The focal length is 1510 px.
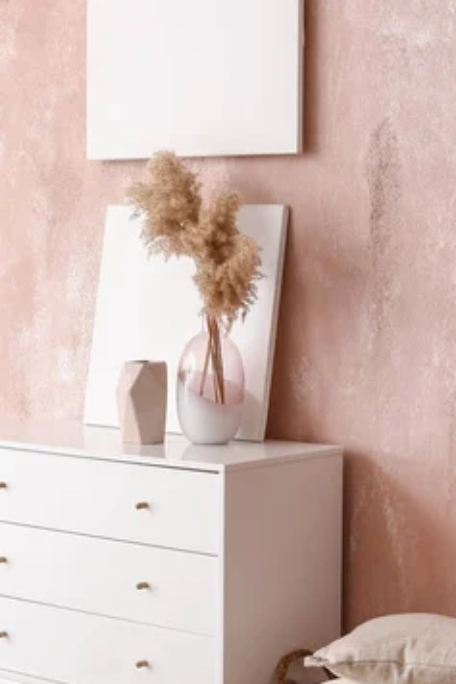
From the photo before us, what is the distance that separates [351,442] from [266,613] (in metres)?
0.44

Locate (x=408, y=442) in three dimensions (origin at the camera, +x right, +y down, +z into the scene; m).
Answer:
(0.38, 0.21, 3.21)

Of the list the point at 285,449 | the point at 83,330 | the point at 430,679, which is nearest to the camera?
the point at 430,679

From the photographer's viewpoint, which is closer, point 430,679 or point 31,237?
point 430,679

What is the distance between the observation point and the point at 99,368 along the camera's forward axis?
3.68 m

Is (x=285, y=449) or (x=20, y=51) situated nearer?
(x=285, y=449)

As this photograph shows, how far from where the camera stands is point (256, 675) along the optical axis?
10.1 feet

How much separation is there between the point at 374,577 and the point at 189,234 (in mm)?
840

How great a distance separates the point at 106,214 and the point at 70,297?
25cm

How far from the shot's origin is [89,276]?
378 centimetres

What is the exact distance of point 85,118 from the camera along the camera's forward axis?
3779 mm

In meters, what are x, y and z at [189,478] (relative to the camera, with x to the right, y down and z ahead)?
(-0.08, 0.27, 3.02)

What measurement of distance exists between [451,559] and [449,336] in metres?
0.47

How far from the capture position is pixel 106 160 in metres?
3.75

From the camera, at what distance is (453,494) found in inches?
124

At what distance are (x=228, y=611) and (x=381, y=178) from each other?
97 centimetres

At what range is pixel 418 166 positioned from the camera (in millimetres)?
3172

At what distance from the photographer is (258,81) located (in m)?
3.38

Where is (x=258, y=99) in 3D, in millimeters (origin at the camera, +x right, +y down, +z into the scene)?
(69, -539, 3389)

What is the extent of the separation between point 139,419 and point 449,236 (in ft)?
2.51

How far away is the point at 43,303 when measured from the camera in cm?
389

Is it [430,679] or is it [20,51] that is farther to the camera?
[20,51]

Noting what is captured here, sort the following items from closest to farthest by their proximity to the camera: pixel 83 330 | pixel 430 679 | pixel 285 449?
1. pixel 430 679
2. pixel 285 449
3. pixel 83 330
